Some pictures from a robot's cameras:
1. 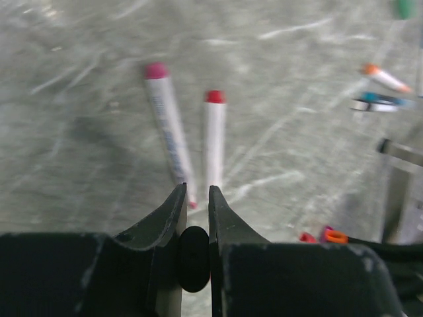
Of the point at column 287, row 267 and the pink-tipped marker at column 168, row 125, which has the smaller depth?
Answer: the point at column 287, row 267
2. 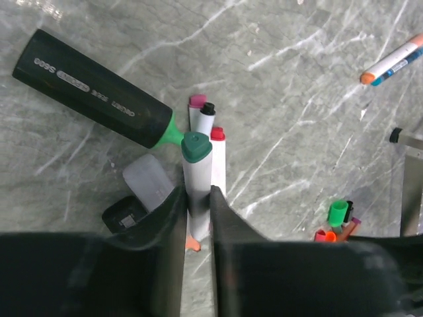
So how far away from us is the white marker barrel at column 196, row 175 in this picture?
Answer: 0.117 m
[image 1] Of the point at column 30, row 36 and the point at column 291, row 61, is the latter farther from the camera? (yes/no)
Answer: yes
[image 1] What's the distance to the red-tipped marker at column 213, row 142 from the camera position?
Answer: 0.188 m
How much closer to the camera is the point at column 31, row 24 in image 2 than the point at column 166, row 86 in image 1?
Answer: 0.037 m
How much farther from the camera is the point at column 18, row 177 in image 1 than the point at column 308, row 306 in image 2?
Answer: 0.104 m
